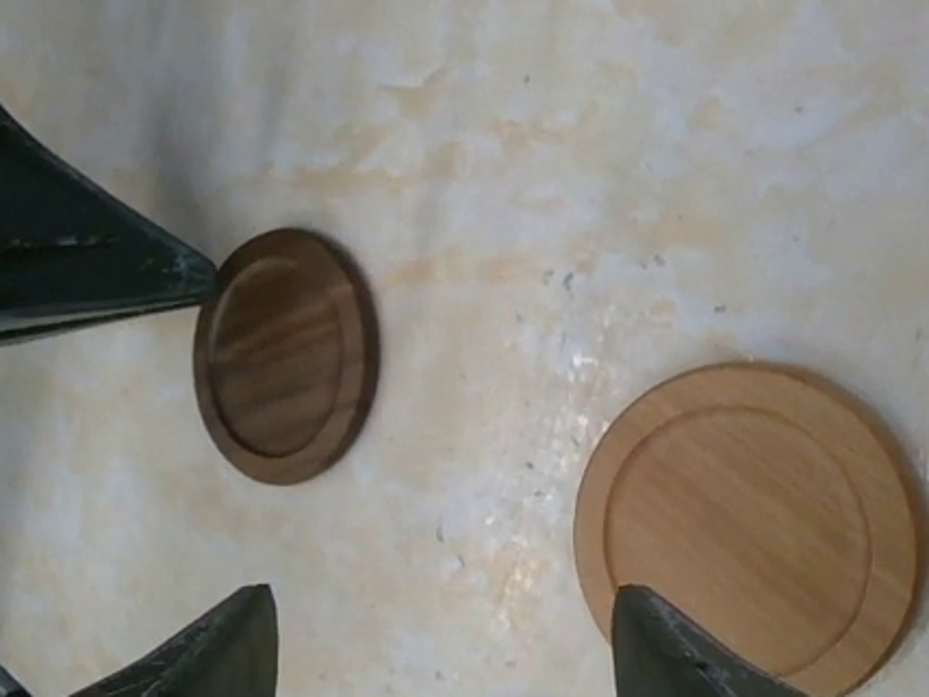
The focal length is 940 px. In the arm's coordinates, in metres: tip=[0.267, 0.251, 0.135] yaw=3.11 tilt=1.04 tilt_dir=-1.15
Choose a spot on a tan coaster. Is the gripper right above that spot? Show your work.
Tan coaster: pixel (747, 496)
Going straight down, the gripper lands at: (713, 563)
Gap right in the picture ≈ 0.009 m
Gap up in the picture ≈ 0.017 m
Picture right, in the arm's axes = (cos(yaw), sin(yaw)) = (cos(3.11), sin(3.11)) = (-1.000, 0.032)
Picture up, in the arm's axes = (-sin(yaw), cos(yaw)) = (-0.032, -1.000)
Move = gap right × picture right + gap up × picture up = 0.009 × (-1.000, 0.032) + 0.017 × (-0.032, -1.000) = (-0.010, -0.017) m
Goal = tip + move = (0.267, 0.251) + (-0.010, -0.017) = (0.257, 0.234) m
Distance to move = √((-0.010)² + (-0.017)²) = 0.01972 m
Lined up (within 0.02 m)? 0.01972 < 0.02, so yes
